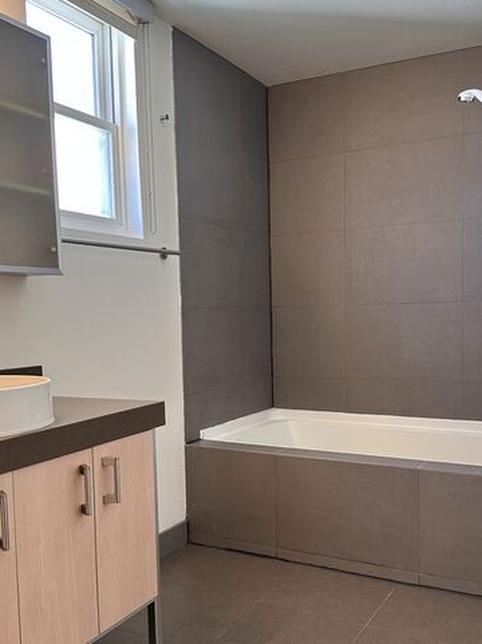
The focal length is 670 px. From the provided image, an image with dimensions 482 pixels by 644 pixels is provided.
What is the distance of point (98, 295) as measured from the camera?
2525 millimetres

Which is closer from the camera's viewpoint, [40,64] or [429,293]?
[40,64]

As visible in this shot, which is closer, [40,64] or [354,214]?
[40,64]

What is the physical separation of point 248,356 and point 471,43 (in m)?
1.83

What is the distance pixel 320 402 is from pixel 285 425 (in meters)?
0.23

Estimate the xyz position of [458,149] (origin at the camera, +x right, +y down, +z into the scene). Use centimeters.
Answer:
(105, -83, 327)

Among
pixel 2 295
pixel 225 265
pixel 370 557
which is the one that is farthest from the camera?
pixel 225 265

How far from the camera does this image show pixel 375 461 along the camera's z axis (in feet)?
8.52

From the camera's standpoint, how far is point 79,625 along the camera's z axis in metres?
1.63

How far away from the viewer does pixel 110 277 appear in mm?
2593

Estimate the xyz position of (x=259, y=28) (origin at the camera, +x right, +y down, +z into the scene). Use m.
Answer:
(0.08, -1.28, 3.00)

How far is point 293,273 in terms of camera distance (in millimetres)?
3696

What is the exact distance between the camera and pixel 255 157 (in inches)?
142

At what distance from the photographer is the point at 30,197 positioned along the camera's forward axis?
2.12 meters

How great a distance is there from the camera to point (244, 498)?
284cm

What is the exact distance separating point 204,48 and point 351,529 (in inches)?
88.5

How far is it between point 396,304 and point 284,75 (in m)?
1.34

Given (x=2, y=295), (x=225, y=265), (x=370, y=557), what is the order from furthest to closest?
(x=225, y=265)
(x=370, y=557)
(x=2, y=295)

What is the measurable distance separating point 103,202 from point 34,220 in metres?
0.61

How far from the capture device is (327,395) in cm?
362

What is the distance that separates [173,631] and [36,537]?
2.79 feet

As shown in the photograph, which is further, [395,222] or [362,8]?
[395,222]

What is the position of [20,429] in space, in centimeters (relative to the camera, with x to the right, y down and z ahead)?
(-49, 24, 149)
